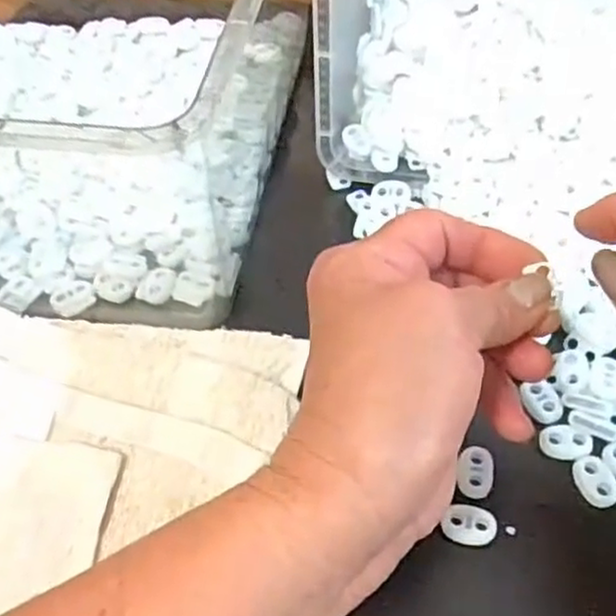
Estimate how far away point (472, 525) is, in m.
0.295
